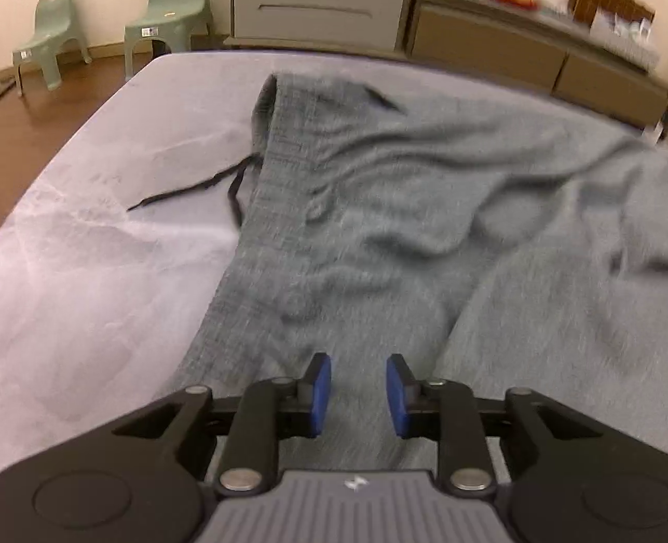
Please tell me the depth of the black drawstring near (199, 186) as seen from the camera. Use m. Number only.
0.284
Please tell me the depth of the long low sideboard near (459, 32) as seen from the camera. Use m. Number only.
1.129
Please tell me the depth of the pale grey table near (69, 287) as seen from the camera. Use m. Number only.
0.226
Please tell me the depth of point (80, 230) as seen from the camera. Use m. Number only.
0.257
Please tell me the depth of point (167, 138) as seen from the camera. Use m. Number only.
0.325
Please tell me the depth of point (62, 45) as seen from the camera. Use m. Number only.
1.505
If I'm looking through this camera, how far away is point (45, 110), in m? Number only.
1.330
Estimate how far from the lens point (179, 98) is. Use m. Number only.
0.370
